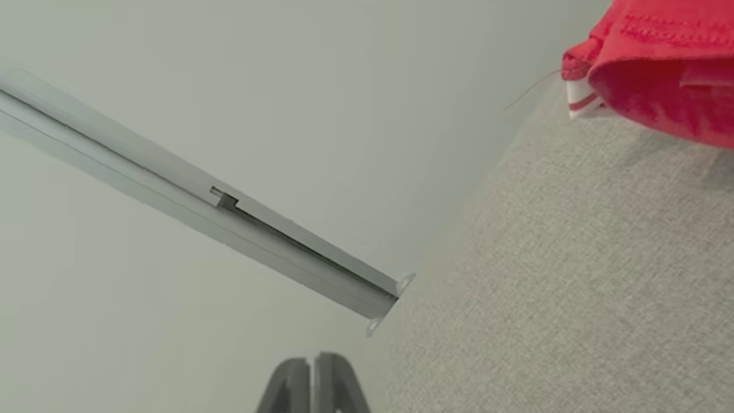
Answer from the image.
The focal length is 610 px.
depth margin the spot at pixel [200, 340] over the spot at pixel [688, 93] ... 539mm
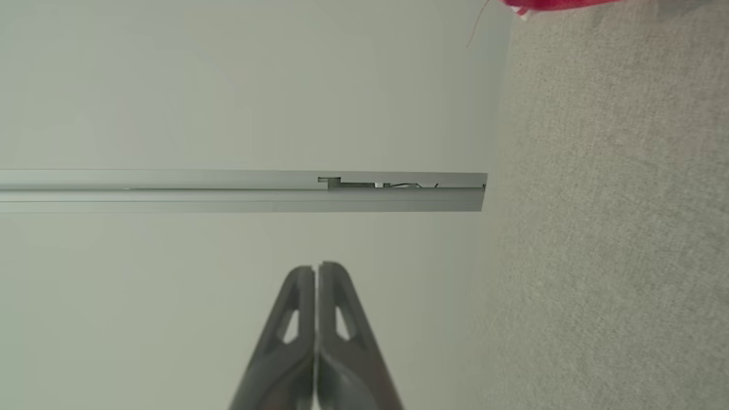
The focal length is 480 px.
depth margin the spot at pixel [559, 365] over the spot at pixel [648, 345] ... 60mm
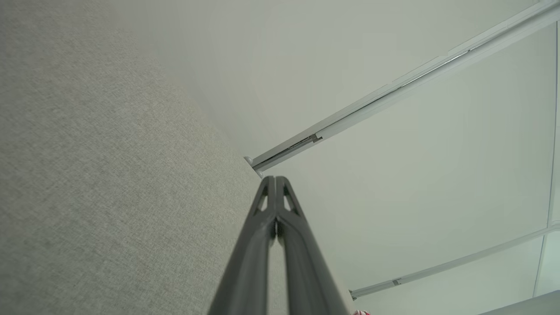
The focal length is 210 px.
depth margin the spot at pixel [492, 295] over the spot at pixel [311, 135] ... 208mm
